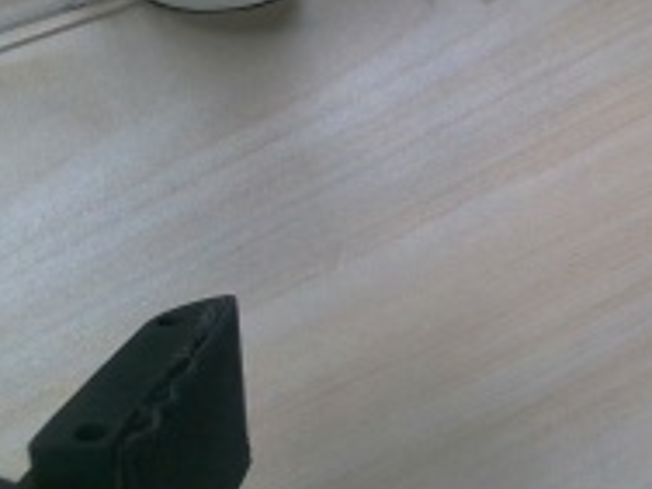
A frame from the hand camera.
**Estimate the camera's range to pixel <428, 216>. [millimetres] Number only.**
177

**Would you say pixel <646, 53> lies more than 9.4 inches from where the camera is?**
no

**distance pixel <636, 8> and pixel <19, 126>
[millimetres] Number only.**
149

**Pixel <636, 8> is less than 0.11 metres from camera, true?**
no

